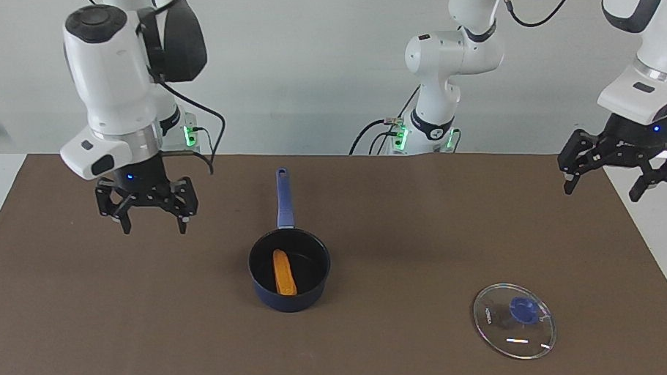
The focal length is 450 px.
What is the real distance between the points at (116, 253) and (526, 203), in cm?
102.5
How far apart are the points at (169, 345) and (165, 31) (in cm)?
59.7
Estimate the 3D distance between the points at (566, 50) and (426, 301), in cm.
133.4
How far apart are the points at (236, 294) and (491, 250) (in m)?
0.60
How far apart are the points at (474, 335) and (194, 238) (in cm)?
65.8
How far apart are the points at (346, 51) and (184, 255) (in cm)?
107.9
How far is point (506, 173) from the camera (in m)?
1.21
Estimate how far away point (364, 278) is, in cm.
101.7
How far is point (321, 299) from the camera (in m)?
0.98
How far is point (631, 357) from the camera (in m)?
0.92
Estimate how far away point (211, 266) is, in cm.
102.8
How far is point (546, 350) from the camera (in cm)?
91.6
